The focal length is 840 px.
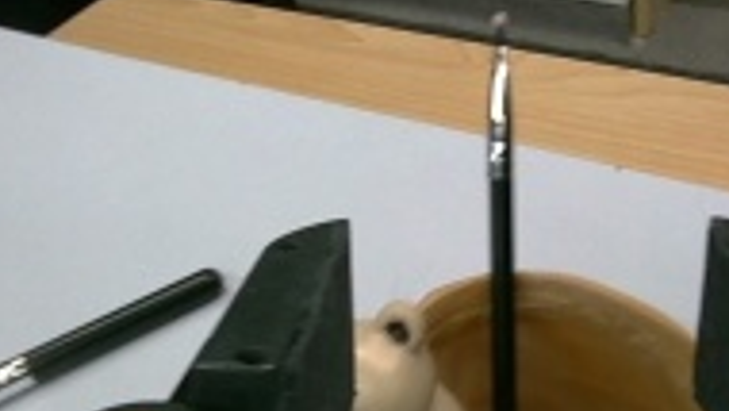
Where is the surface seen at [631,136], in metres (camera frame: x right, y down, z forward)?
(0.122, -0.032, 0.372)

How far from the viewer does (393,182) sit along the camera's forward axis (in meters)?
0.352

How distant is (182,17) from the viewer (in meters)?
0.549

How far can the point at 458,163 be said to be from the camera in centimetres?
35.3

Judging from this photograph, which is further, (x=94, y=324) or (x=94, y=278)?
(x=94, y=278)

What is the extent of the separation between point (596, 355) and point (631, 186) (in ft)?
0.460

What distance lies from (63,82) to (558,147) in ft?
0.891

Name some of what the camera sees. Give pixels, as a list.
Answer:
- thin brush (504, 278)

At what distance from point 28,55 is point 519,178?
31.4cm

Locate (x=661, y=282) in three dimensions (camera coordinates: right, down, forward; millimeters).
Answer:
(104, 27, 281)

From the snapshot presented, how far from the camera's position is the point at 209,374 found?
74mm

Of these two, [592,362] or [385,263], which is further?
[385,263]

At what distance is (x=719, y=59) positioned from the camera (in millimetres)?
1383

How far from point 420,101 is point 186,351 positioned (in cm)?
18.4

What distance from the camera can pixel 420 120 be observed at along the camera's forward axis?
38.1 centimetres

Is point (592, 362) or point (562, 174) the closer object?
point (592, 362)

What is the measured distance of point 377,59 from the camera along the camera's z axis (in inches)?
18.27

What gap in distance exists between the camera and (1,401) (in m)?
0.305
